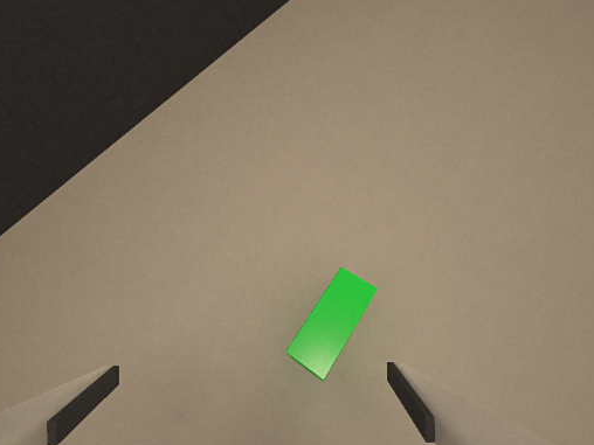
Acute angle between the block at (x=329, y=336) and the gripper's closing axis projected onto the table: 54 degrees
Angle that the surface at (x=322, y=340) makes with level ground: 0 degrees
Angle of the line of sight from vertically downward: 27 degrees
